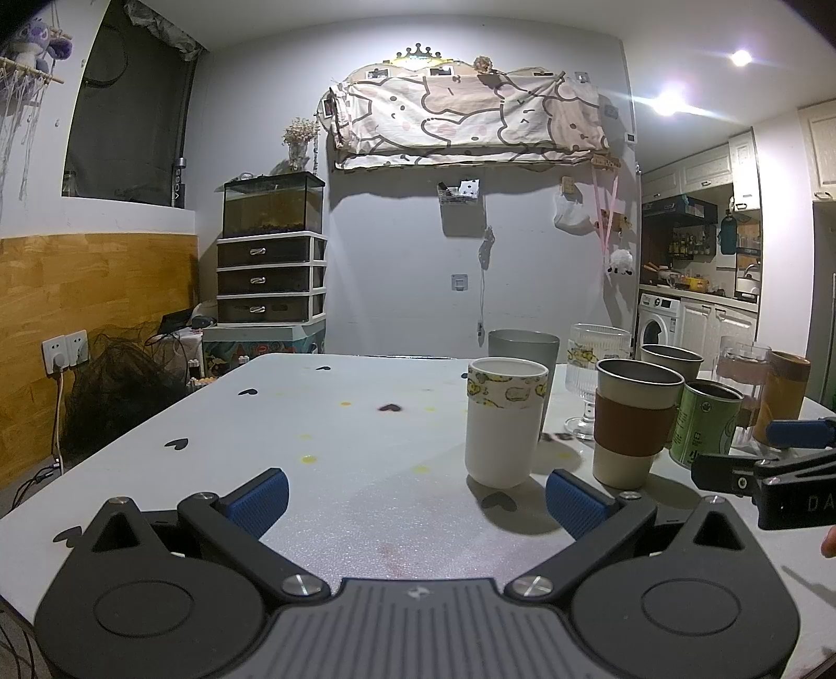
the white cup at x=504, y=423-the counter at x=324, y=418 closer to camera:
white cup
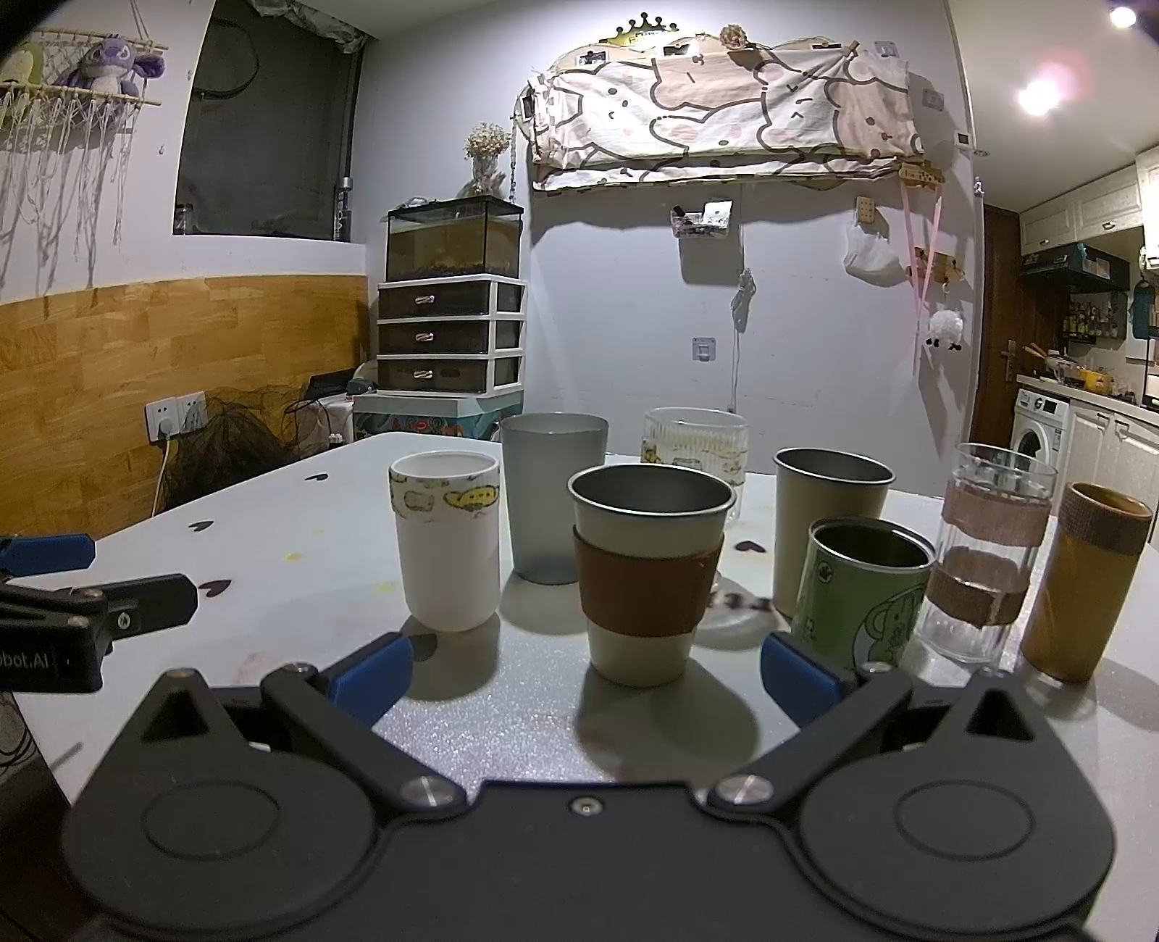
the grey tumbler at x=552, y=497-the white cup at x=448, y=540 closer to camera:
white cup
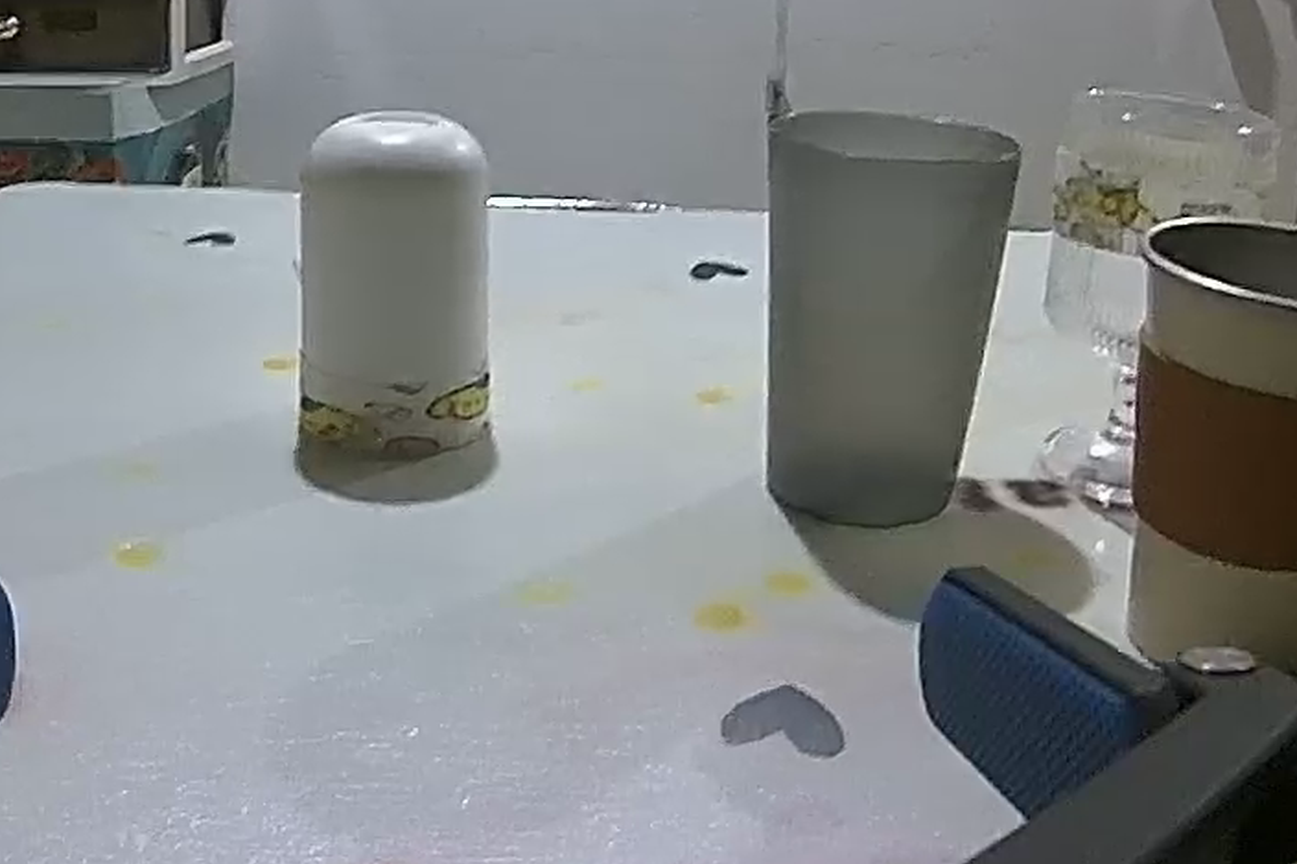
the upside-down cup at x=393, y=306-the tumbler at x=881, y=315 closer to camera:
tumbler
